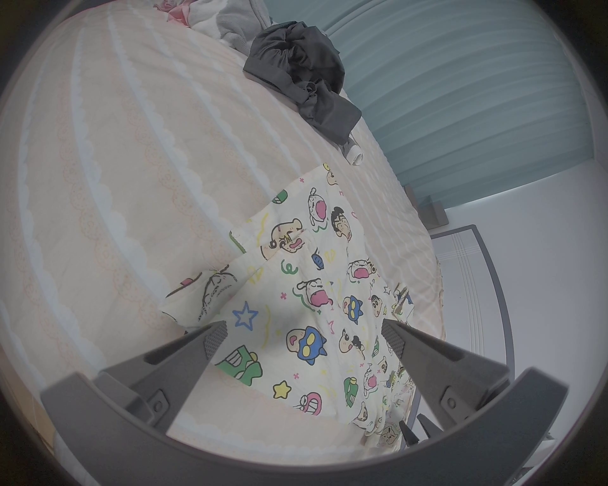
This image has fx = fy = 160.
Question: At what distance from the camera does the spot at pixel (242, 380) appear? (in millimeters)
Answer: It's roughly 118 mm from the lens.

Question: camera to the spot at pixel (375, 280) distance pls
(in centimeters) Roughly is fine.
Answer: The depth is 33 cm.

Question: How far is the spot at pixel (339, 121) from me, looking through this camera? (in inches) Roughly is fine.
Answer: It's 13 in away.

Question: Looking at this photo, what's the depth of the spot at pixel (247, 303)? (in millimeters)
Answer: Around 139 mm.

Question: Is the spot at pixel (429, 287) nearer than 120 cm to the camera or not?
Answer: yes

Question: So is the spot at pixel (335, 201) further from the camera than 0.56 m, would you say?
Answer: no

